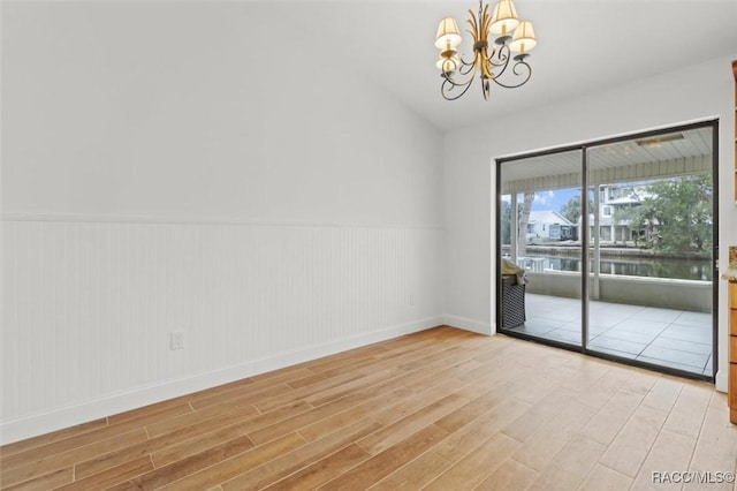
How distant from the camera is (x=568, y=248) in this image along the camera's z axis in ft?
12.1

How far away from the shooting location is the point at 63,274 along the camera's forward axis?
2.16 metres

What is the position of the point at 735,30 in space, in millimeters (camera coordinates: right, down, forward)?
(2546, -1491, 2371)

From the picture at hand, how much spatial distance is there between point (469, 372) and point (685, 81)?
2.95 metres

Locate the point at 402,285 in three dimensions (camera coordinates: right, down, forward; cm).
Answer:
(41, 48, 413)

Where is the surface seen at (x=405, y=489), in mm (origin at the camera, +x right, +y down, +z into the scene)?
(175, 1137, 1595)

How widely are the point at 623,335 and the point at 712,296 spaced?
103 centimetres

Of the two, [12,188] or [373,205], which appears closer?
[12,188]

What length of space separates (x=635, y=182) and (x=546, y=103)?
1.16m

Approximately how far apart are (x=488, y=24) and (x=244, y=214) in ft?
7.31

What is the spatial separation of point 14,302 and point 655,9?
4.55m

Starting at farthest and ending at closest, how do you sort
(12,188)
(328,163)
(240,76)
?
(328,163), (240,76), (12,188)

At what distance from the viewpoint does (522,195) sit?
4.14 metres

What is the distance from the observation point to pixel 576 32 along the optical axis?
8.76 ft

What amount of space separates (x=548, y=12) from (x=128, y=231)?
3451 mm

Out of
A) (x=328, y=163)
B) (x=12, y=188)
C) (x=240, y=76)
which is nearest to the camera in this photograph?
(x=12, y=188)

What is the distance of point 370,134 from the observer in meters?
3.79

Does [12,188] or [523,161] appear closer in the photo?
[12,188]

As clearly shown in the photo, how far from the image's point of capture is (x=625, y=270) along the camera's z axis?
3.49 meters

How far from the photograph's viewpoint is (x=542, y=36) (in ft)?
9.03

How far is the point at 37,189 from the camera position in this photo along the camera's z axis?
210 centimetres

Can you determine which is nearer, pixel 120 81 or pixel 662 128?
pixel 120 81

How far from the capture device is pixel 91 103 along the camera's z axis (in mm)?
2254
